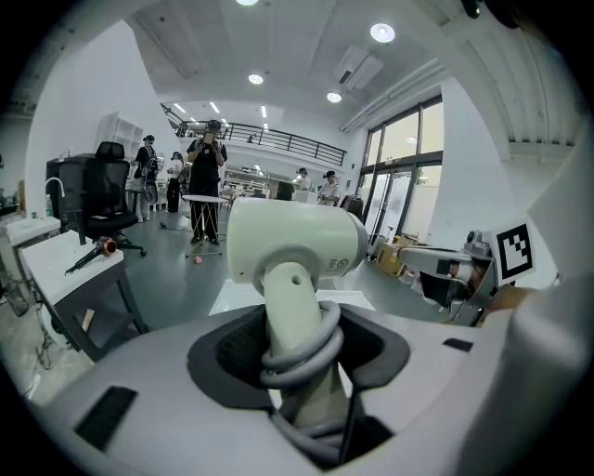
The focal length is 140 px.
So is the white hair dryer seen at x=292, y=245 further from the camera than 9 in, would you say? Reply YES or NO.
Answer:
NO
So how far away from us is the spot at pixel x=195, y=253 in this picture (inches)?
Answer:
about 55.0 in
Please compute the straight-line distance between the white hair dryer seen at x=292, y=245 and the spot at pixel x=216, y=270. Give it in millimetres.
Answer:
about 1410 mm
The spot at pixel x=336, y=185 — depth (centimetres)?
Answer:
about 269.3 cm
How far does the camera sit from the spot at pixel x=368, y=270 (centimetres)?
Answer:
about 215.2 cm
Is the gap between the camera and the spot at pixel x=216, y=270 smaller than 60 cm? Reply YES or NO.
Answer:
NO
